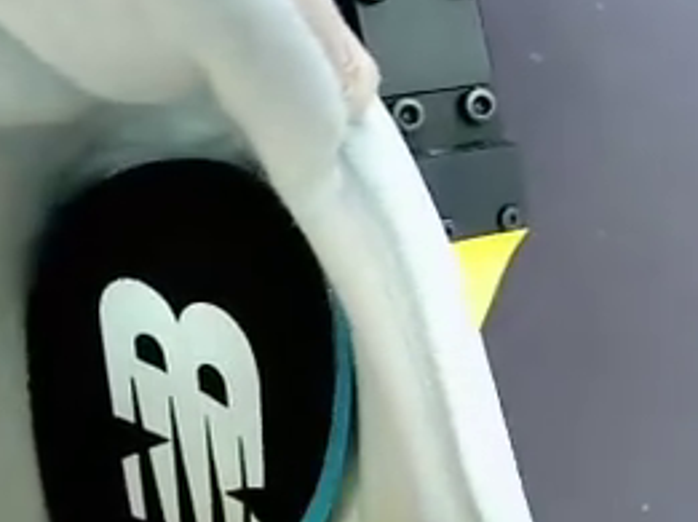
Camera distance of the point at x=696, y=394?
about 14.9 centimetres
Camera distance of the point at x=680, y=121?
about 17.0 centimetres
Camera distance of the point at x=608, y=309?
about 15.0 centimetres
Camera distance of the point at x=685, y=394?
about 14.8 centimetres
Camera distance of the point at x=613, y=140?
about 16.3 centimetres
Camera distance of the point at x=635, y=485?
about 14.0 centimetres
